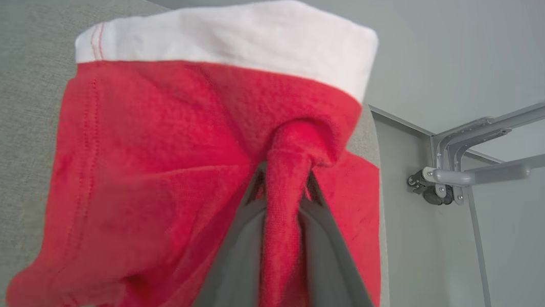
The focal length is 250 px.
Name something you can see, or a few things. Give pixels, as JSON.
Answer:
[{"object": "garment", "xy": [139, 176]}, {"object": "white band", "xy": [226, 33]}]

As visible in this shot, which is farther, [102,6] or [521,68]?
[521,68]

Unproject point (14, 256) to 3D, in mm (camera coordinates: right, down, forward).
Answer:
(-141, 56, 135)

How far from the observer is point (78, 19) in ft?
0.635

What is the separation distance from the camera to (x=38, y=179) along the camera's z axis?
5.93 inches

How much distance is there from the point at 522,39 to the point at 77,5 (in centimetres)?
71.4

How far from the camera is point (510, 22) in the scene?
44.6 cm

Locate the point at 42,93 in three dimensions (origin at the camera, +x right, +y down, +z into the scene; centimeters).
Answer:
(-15.1, -3.9, 16.6)

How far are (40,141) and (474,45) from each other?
0.705 meters

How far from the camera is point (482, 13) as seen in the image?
0.450 m

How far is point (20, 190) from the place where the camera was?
0.145 m

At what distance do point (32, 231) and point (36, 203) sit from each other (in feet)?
0.051

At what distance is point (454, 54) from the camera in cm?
52.3

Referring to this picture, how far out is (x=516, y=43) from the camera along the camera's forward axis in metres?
0.466

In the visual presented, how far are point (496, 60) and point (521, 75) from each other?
0.085 meters

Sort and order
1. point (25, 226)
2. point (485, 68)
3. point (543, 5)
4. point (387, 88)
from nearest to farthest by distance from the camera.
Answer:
point (25, 226), point (543, 5), point (485, 68), point (387, 88)

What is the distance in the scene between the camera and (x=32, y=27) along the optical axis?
17.7cm

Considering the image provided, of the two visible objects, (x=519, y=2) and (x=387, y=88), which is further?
(x=387, y=88)
